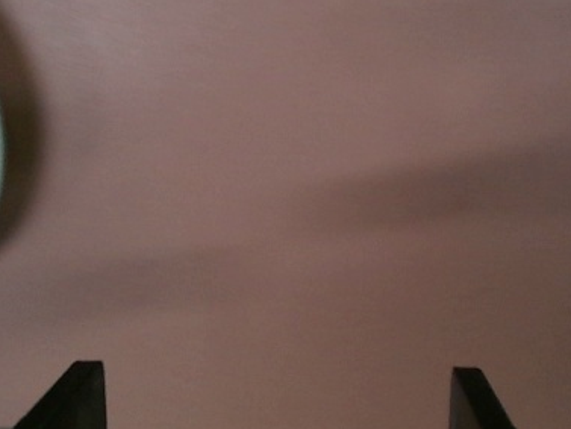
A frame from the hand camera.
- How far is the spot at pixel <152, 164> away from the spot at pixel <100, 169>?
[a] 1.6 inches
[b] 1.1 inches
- b
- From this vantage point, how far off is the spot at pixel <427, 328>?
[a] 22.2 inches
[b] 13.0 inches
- b
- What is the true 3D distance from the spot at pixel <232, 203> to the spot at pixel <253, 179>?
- 0.7 inches.
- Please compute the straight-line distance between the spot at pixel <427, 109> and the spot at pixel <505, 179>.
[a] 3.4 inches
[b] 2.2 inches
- b
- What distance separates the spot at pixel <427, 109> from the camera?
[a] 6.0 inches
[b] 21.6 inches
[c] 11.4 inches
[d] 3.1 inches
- c
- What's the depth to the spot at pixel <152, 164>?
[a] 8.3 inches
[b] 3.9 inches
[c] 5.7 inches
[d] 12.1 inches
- d
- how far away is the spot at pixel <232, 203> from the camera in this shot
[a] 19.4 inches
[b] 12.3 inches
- b
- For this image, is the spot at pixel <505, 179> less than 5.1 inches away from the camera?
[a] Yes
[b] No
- b
